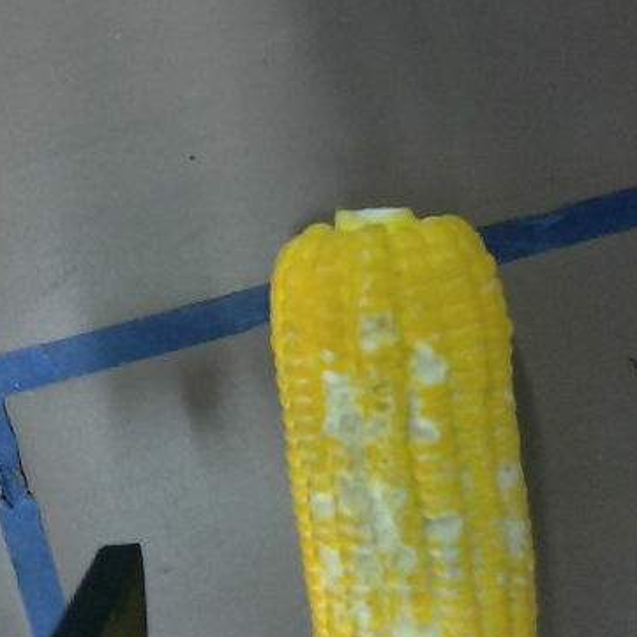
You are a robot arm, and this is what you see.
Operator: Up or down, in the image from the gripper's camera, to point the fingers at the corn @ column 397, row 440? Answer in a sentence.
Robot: Go up to aim at the corn @ column 397, row 440.
